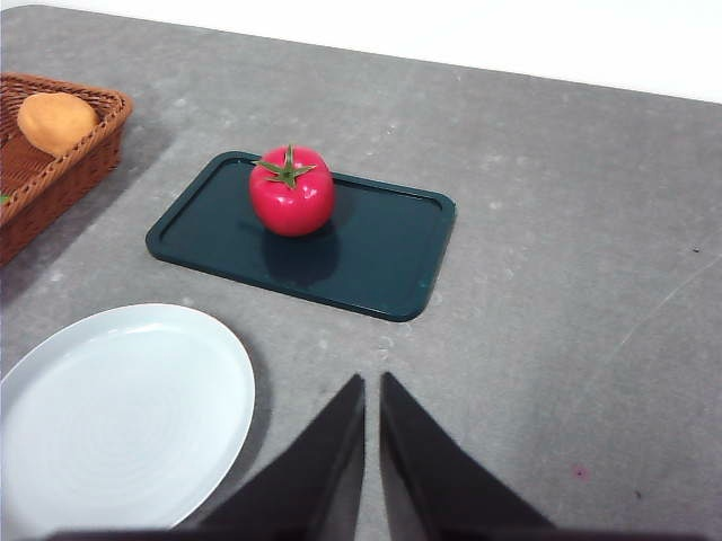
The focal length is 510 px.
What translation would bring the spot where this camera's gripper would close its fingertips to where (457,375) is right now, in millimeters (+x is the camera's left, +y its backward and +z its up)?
(-65, -261, -51)

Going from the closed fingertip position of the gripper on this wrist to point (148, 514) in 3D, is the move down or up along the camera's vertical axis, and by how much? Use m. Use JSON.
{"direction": "down", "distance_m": 0.122}

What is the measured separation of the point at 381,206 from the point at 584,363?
0.763 feet

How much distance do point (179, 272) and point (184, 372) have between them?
10.8 cm

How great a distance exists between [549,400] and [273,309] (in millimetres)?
227

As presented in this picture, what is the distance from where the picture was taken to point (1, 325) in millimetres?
413

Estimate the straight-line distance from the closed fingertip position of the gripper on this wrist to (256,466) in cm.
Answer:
25.1

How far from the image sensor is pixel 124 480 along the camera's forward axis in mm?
329

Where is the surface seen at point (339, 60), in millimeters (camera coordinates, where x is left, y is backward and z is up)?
(43, -711, 292)

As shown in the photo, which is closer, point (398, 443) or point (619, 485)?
point (398, 443)

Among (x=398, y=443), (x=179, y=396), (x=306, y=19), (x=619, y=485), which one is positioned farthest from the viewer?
(x=306, y=19)

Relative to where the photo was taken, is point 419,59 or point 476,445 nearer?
point 476,445

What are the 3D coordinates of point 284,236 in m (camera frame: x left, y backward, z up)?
(0.077, -0.457, 0.030)

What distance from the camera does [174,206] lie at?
49.7 centimetres

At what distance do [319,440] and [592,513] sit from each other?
0.301m

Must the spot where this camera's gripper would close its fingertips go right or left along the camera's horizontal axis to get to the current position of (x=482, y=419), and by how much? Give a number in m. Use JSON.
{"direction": "right", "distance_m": 0.078}

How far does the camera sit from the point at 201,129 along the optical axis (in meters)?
0.599

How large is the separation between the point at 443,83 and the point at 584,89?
0.592 feet

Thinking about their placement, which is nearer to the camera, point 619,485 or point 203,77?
point 619,485

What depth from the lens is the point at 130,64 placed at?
0.700 meters

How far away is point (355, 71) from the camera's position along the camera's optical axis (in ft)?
2.269

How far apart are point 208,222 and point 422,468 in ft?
1.465

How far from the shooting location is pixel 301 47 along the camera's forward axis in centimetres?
73.4

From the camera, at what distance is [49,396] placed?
36.6cm

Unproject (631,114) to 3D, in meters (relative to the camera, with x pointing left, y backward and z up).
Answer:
(-0.318, -0.622, 0.189)

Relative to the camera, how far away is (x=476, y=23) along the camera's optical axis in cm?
66.7

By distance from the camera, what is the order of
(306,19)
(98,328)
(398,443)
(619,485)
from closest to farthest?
1. (398,443)
2. (619,485)
3. (98,328)
4. (306,19)
